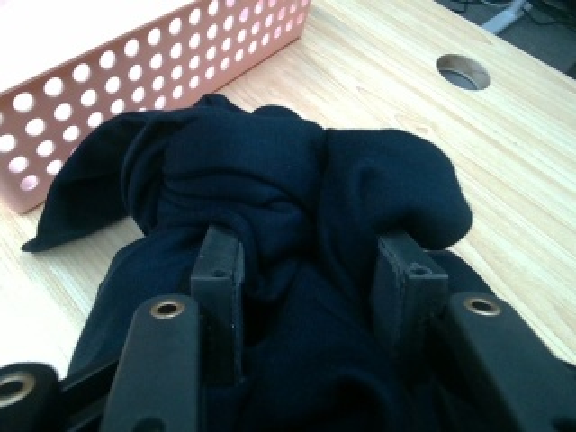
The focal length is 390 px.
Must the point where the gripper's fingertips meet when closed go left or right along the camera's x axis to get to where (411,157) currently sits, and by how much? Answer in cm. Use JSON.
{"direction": "right", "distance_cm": 2.8}

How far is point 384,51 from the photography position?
0.356m

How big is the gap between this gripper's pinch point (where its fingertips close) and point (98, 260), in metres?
0.142

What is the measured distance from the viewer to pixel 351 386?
7.7 centimetres

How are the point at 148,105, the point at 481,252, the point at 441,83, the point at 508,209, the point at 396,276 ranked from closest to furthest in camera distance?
the point at 396,276
the point at 148,105
the point at 481,252
the point at 508,209
the point at 441,83

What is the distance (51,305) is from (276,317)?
0.155 meters

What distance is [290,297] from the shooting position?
0.091 metres

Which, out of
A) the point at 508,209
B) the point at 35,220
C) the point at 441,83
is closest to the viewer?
the point at 35,220

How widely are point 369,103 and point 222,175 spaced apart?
24.7cm

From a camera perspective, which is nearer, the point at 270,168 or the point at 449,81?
the point at 270,168

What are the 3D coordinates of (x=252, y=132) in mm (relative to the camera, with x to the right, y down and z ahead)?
(-9, -22, 102)

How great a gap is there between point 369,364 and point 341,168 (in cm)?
4.5

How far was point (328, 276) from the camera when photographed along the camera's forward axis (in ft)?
0.316

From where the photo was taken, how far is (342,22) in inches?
14.55

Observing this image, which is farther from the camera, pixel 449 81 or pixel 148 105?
pixel 449 81

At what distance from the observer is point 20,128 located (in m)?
0.170

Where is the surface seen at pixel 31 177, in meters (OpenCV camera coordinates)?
(-0.132, -0.020, 0.193)

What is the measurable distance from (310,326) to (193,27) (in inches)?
7.86

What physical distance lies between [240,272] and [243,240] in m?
0.012

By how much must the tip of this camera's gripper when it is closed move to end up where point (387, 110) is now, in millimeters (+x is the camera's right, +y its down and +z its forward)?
(76, -90, 201)

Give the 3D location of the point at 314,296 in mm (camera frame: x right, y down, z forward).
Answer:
(6, 19, 92)

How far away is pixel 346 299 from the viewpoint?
0.093m

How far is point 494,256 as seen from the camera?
256 millimetres

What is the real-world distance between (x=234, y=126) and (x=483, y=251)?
0.698ft

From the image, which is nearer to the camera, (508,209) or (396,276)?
(396,276)

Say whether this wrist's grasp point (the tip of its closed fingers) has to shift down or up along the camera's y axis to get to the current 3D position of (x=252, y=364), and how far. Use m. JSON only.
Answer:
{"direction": "down", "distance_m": 0.025}

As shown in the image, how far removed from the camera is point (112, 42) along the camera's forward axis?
17.9cm
